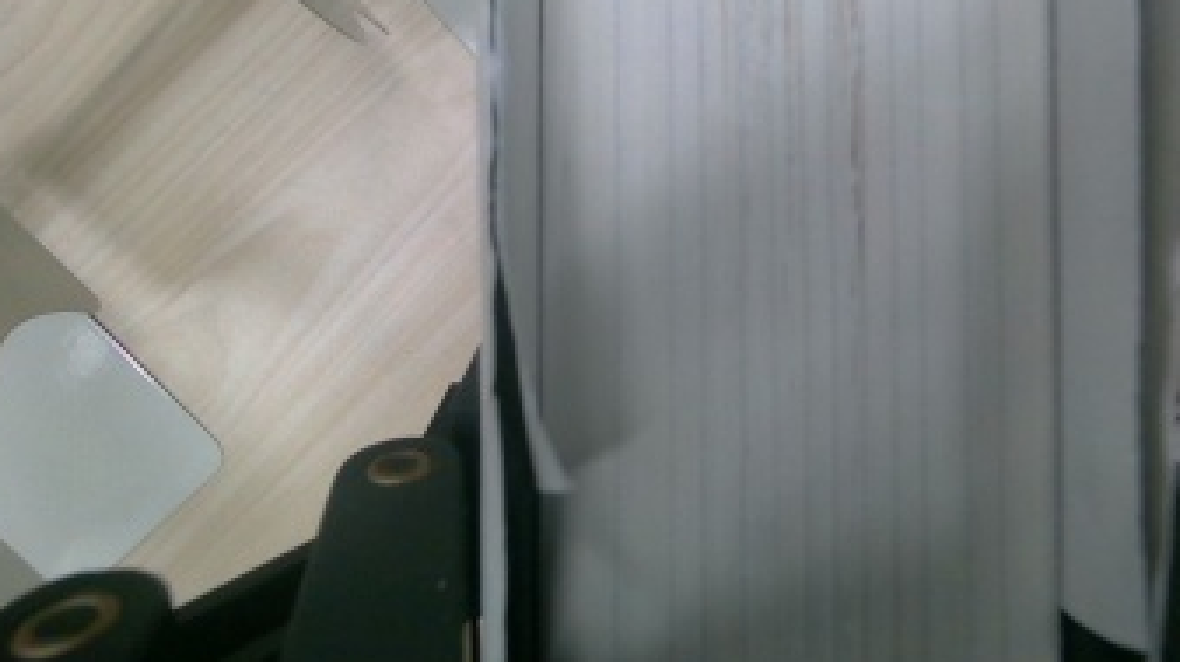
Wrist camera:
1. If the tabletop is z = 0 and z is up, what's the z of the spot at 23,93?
0cm.
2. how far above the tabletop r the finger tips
18cm.
